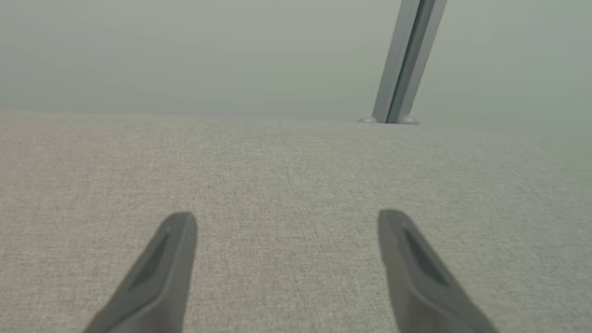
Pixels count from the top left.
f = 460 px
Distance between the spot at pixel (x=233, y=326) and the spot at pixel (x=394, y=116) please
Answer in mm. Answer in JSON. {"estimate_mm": 613}
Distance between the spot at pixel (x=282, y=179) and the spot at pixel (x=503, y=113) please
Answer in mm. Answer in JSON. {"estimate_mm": 616}
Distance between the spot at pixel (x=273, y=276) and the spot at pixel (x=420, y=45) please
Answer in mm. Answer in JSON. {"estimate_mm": 564}
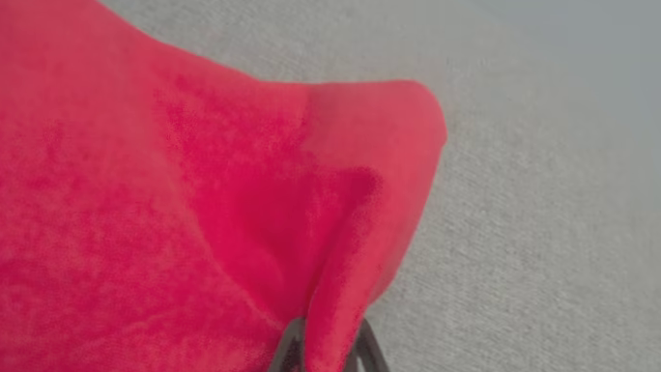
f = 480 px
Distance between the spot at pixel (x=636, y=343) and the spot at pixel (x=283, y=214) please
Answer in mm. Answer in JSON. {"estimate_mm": 156}
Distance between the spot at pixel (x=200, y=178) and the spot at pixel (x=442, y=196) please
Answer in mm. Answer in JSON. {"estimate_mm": 86}
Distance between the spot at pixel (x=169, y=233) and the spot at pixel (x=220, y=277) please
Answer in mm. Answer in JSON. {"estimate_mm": 17}
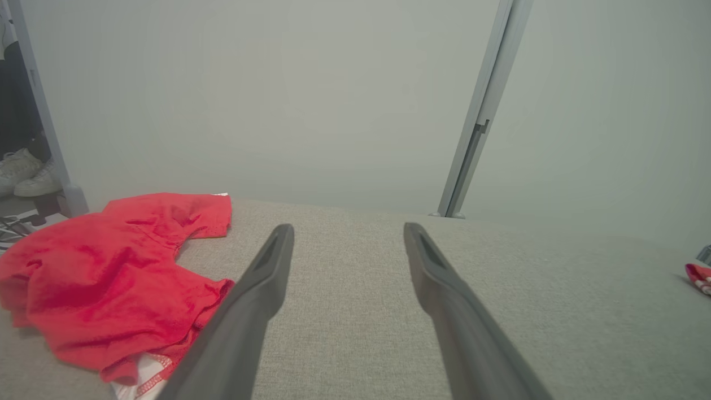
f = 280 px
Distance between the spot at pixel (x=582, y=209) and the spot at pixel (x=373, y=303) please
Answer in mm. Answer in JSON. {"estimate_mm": 853}
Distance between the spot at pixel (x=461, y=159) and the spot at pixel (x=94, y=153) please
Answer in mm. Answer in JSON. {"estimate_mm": 884}
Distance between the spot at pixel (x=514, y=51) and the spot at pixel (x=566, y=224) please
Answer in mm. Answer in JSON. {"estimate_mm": 526}
